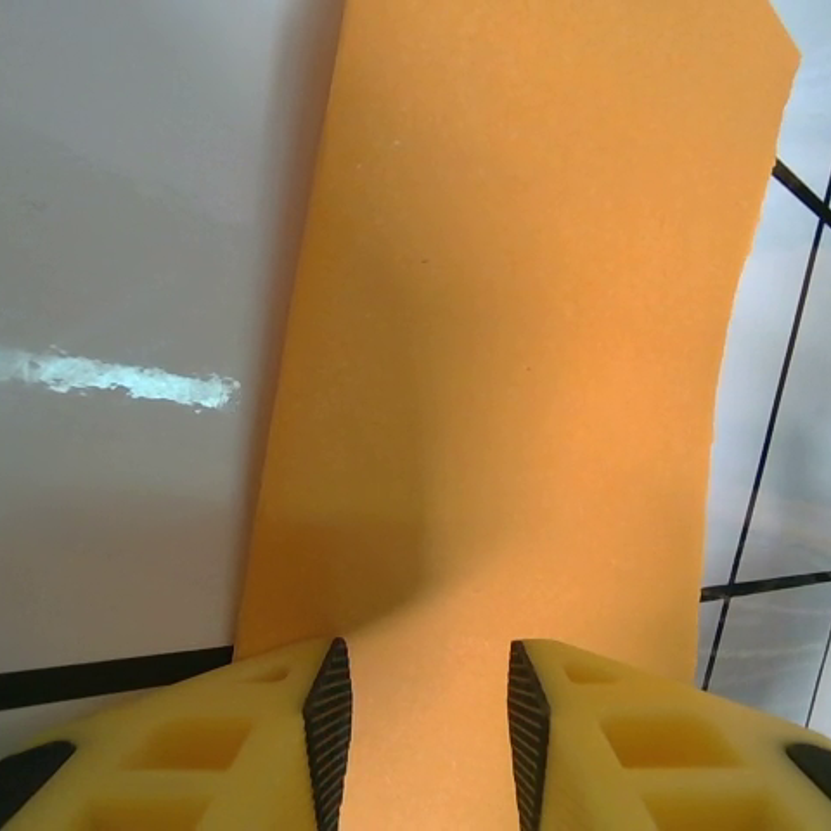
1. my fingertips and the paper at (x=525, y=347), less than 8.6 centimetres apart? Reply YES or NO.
YES.
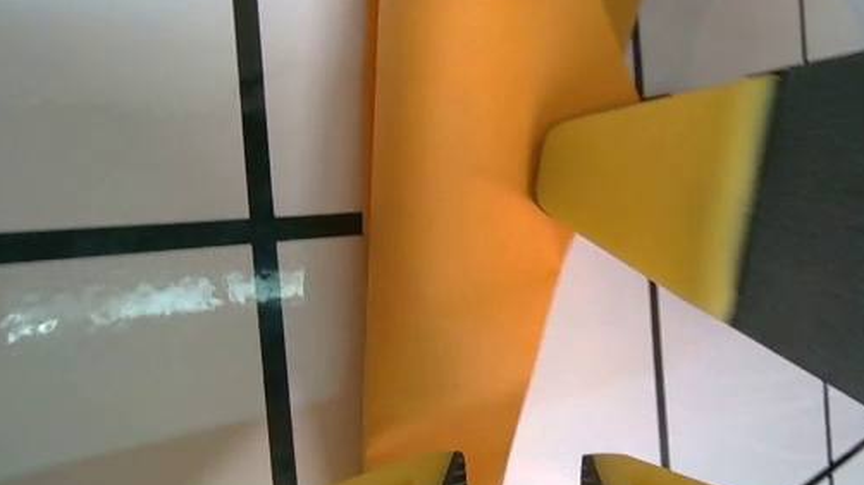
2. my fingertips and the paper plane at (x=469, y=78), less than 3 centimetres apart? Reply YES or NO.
NO.
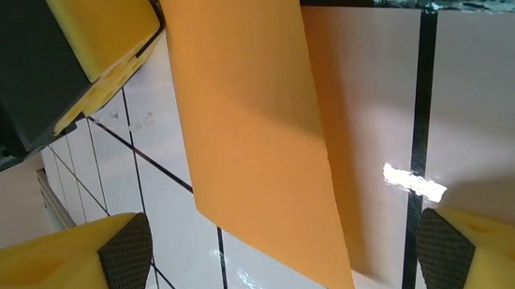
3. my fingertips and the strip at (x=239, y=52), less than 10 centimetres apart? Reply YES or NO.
YES.
